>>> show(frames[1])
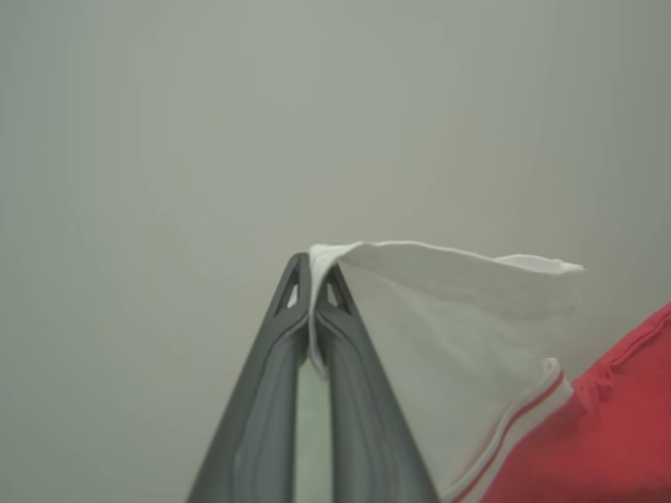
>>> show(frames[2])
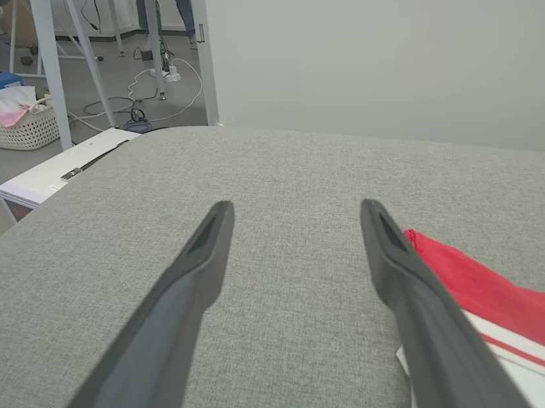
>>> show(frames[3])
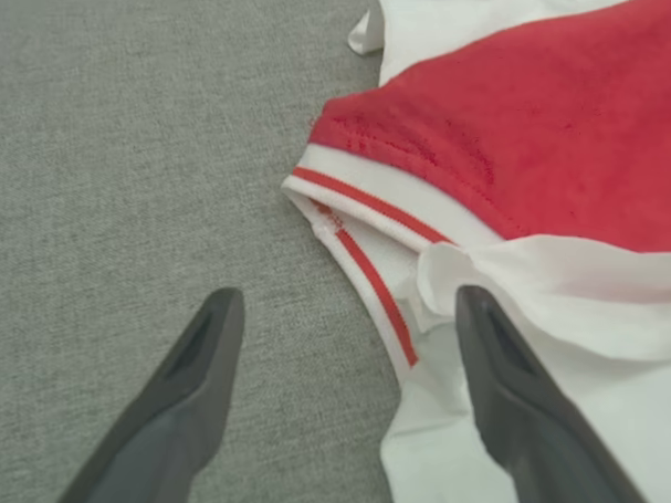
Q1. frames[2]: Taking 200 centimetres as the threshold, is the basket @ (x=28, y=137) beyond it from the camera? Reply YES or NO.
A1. NO

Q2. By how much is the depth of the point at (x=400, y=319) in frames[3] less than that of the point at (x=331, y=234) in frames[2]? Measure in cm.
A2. 12

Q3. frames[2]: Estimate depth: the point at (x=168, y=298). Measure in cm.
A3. 7

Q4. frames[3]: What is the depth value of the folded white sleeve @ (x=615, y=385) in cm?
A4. 14

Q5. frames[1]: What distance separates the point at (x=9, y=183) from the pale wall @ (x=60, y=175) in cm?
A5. 6

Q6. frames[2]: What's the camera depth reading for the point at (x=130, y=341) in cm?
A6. 6

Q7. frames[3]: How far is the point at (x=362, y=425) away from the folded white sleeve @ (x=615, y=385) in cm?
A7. 7

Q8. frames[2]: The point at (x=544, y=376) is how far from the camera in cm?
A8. 16

